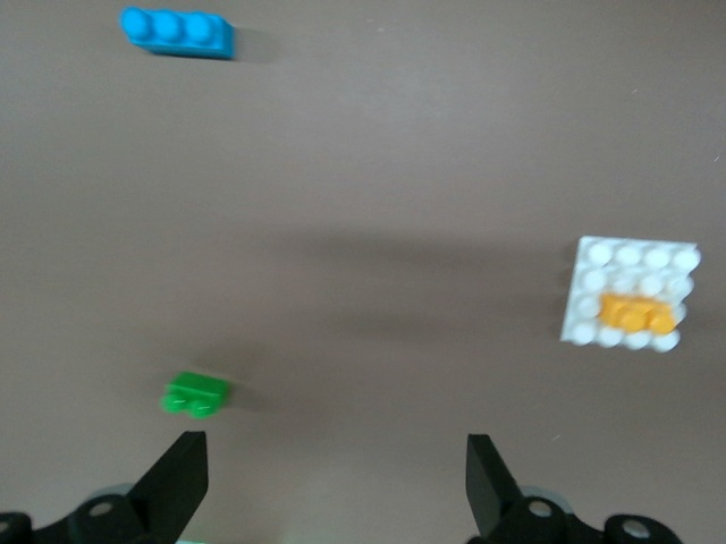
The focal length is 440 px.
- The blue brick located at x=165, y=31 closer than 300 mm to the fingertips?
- no
